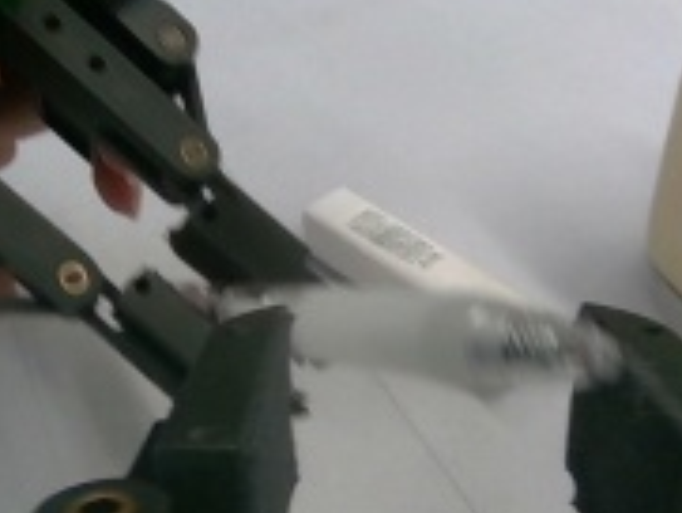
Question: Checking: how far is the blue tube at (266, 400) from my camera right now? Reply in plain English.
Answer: I don't see the blue tube anywhere in the frame.

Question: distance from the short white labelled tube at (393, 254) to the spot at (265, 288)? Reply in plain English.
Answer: That's roughly 9.7 centimetres.

